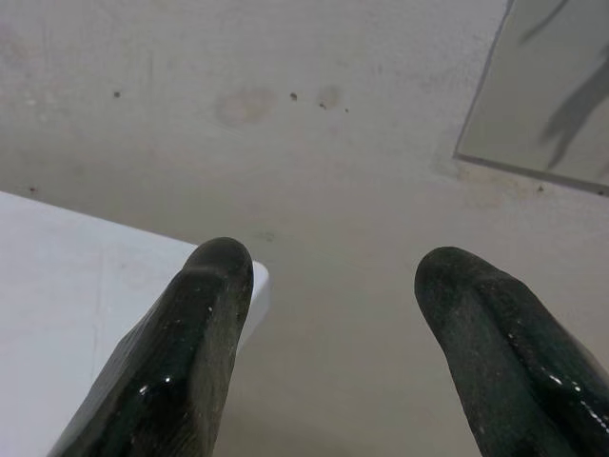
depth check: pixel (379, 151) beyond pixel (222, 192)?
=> Nope
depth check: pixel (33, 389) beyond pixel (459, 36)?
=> Nope
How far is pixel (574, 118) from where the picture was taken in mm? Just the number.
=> 370
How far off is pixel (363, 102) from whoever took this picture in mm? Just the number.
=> 423
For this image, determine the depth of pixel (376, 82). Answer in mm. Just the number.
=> 411
